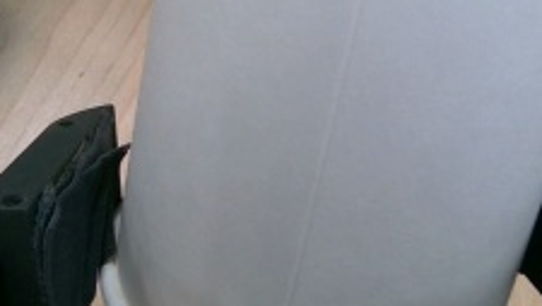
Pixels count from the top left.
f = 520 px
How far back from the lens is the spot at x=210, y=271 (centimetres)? About 6.9 centimetres.
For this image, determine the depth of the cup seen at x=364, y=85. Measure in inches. About 2.3 inches.
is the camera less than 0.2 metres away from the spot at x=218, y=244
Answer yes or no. Yes.
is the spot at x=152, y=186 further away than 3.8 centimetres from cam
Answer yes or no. Yes.
